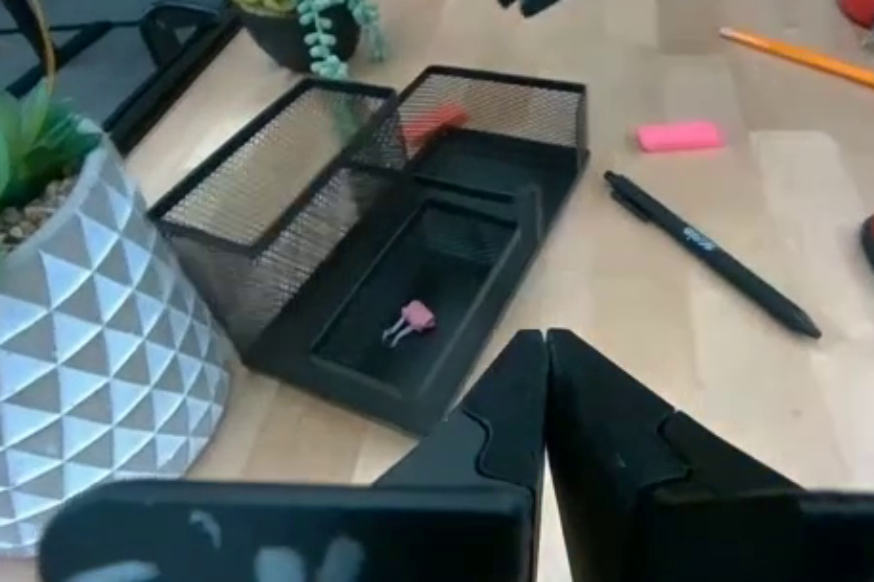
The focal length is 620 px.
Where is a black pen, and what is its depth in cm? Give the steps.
Pixel: (630, 196)
Edge pixels: (604, 176), (820, 336)
Size in the image = √((820 - 604)² + (336 - 176)²) = 269 px
Physical size ≈ 14.0 cm
Distance from the camera = focal length × physical size / size in the image = 620 × 14.0 / 269 = 32.3 cm
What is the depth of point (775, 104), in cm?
39.9
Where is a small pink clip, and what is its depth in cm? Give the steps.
Pixel: (417, 320)
Edge pixels: (383, 333), (429, 310)
Size in the image = √((429 - 383)² + (333 - 310)²) = 51 px
Physical size ≈ 2.4 cm
Distance from the camera = focal length × physical size / size in the image = 620 × 2.4 / 51 = 29.2 cm
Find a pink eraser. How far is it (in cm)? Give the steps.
Pixel: (695, 133)
Edge pixels: (639, 140), (719, 132)
Size in the image = √((719 - 639)² + (140 - 132)²) = 80 px
Physical size ≈ 4.9 cm
Distance from the camera = focal length × physical size / size in the image = 620 × 4.9 / 80 = 38.0 cm
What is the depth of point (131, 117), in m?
0.463
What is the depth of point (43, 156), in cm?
21.1
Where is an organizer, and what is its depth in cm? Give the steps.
Pixel: (375, 203)
Edge pixels: (243, 130), (516, 284)
Size in the image = √((516 - 243)² + (284 - 130)²) = 313 px
Physical size ≈ 14.0 cm
Distance from the camera = focal length × physical size / size in the image = 620 × 14.0 / 313 = 27.7 cm
